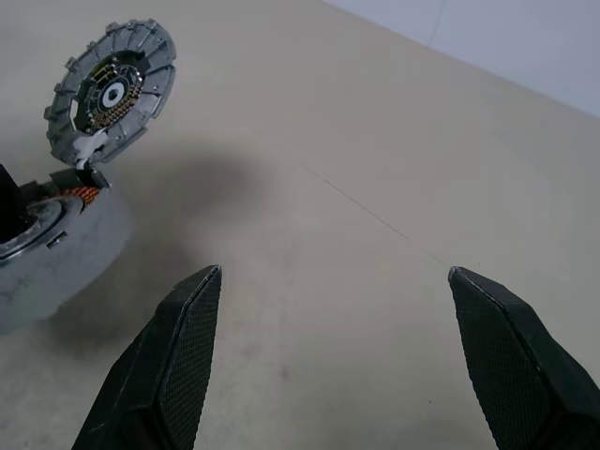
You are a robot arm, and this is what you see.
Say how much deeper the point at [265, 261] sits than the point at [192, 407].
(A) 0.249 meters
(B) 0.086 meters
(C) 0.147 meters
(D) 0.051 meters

C

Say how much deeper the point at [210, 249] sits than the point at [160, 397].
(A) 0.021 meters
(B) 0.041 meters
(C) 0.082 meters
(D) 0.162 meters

D

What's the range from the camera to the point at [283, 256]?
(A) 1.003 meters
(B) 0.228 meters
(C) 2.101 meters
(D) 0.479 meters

B

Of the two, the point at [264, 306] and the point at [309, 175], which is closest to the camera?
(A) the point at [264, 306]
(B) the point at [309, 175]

A

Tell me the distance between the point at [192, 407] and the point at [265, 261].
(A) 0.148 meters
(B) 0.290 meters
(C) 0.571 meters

A

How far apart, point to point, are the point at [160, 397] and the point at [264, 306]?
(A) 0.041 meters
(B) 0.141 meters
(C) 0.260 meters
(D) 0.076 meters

B

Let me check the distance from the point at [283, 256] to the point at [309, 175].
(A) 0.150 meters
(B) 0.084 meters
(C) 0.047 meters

B

